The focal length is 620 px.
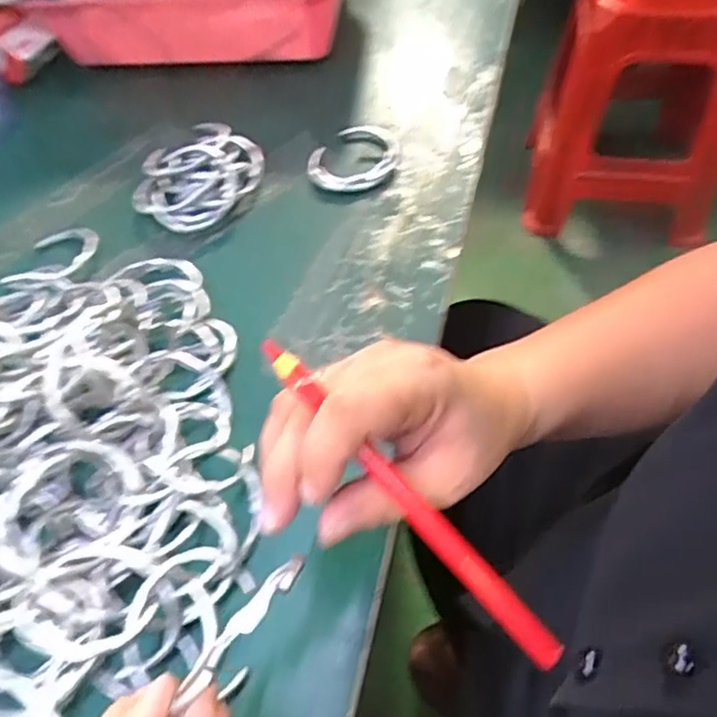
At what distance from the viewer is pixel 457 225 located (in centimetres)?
43.6

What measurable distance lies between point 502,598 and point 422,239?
0.861 ft

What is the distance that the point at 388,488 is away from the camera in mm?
235

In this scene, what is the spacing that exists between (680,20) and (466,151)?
2.481 feet

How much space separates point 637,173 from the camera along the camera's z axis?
4.070 feet

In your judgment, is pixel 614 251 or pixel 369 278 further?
pixel 614 251

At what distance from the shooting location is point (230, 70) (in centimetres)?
55.3

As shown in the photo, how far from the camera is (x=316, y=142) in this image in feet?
1.634

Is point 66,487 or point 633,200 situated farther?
point 633,200

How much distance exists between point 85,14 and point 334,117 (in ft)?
0.734

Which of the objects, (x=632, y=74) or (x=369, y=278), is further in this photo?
(x=632, y=74)

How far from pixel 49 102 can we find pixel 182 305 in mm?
297

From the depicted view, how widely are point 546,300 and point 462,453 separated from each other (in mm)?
1233

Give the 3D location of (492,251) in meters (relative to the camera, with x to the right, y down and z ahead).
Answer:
(0.295, -0.234, 1.356)

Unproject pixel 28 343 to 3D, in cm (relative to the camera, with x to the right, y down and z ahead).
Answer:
(-19.4, -0.9, 36.3)

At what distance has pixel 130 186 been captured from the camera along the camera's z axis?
1.598 feet

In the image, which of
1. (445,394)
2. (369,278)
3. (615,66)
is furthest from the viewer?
(615,66)

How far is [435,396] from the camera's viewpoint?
0.753ft

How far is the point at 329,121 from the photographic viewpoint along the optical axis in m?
0.591

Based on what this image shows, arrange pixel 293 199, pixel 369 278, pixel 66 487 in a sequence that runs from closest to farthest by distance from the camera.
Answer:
pixel 66 487 < pixel 369 278 < pixel 293 199

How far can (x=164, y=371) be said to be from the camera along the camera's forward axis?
1.214 ft

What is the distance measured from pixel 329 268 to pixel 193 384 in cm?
12.1

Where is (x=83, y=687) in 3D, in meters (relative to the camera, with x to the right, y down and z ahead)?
(-0.127, 0.152, 0.285)
